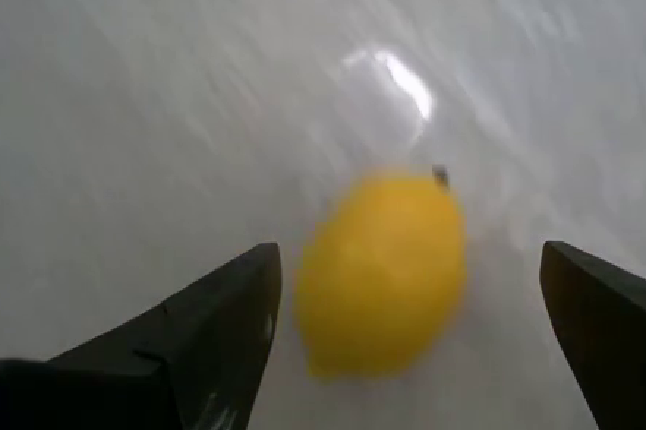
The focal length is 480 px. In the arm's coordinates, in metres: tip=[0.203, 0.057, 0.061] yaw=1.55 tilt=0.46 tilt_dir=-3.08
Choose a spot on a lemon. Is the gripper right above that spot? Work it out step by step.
Lemon: at (380, 271)
Where the gripper would land: (407, 256)
Error right in the picture ≈ -0.008 m
Error up in the picture ≈ -0.004 m
Picture right, in the arm's axes = (cos(yaw), sin(yaw)) = (cos(1.55), sin(1.55)) = (0.021, 1.000)
Picture up, in the arm's axes = (-sin(yaw), cos(yaw)) = (-1.000, 0.021)
Move = error right × picture right + error up × picture up = -0.008 × (0.021, 1.000) + (-0.004) × (-1.000, 0.021) = (0.004, -0.008) m
Goal = tip + move = (0.203, 0.057) + (0.004, -0.008) = (0.207, 0.049) m
Distance to move = √(0.004² + (-0.008)²) = 0.009 m
Lined up (within 0.02 m)? 0.009 < 0.02, so yes
